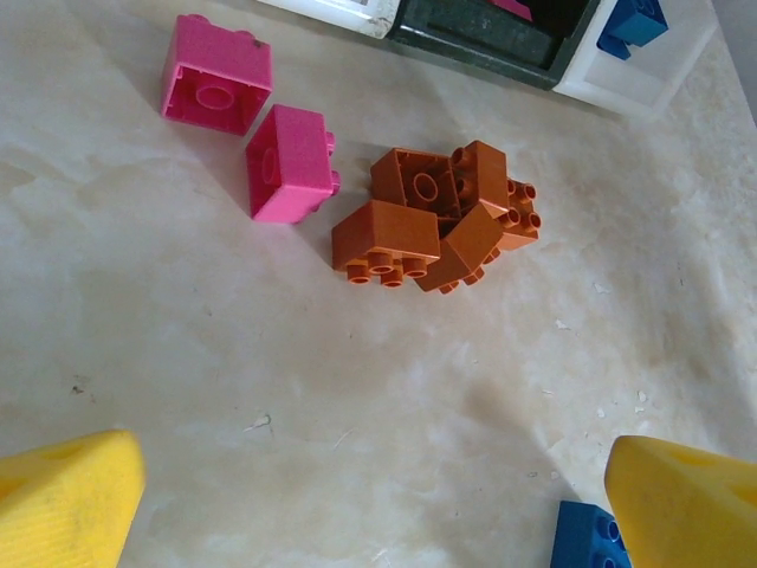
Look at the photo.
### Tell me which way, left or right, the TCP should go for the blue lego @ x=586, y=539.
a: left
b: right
b

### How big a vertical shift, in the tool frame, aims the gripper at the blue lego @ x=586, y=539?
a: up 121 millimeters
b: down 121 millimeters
b

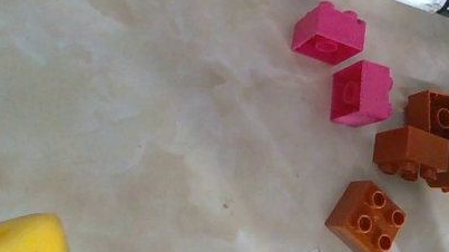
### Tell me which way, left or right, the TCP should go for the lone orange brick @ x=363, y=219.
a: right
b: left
a

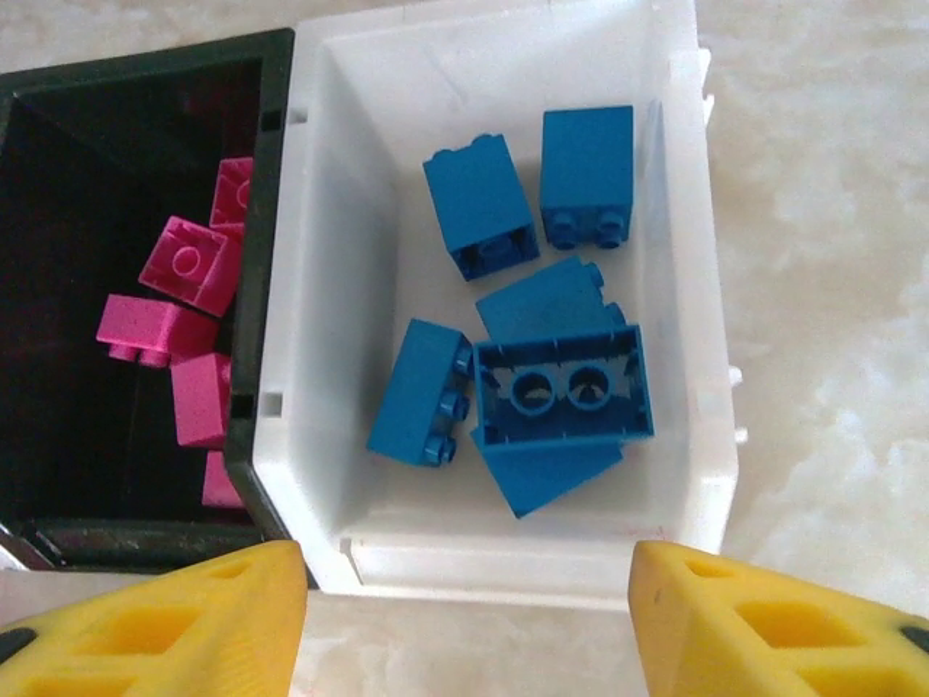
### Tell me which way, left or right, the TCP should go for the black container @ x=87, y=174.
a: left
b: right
a

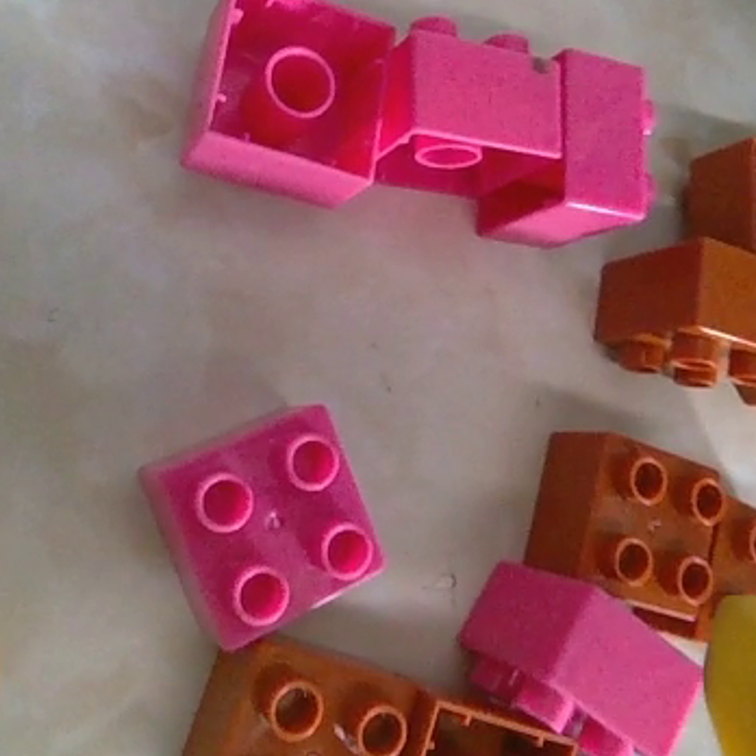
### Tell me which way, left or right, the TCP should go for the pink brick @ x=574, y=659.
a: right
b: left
a

